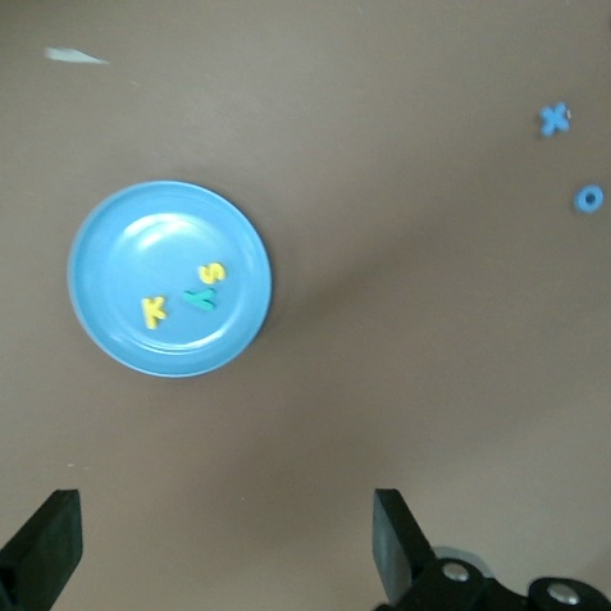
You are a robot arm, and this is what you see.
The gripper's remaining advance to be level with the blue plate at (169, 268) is 34.9cm.
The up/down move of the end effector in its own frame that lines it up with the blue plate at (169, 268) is 7.7cm up.
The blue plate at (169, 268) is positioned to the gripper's left.
